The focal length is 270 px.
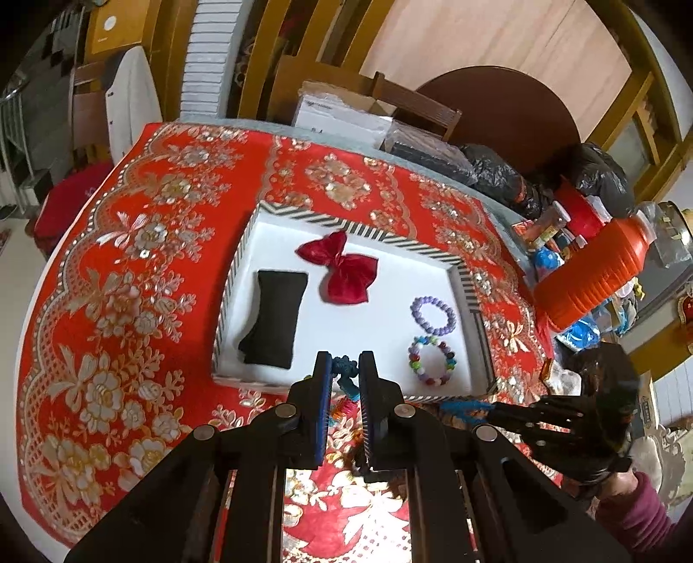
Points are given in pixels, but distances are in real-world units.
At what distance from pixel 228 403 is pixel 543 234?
790mm

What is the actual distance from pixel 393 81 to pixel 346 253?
3.447 ft

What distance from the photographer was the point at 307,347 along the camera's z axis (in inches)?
10.74

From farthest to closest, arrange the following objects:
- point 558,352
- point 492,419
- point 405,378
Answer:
point 558,352 → point 405,378 → point 492,419

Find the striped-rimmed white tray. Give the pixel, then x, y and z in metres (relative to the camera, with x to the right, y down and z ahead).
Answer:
(392, 236), at (0.065, -0.078, 0.373)

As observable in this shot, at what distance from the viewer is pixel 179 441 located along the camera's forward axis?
6.88 inches

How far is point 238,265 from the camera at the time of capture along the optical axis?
0.885ft

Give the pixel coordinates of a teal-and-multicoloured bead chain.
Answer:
(344, 376)

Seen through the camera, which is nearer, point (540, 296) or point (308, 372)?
point (308, 372)

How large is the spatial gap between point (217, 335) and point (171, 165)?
0.35 m

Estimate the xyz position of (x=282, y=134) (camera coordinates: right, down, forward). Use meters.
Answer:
(-0.144, -0.348, 0.510)

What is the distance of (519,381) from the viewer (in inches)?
14.20

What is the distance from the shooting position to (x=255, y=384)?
202 millimetres

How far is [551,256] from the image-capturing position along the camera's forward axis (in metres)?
0.60

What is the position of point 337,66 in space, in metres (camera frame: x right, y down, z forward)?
(-0.035, -0.820, 0.719)

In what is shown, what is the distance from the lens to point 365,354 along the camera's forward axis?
0.378ft

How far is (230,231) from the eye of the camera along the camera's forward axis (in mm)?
322

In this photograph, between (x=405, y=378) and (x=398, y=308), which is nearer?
(x=405, y=378)

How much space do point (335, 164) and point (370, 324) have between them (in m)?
0.36
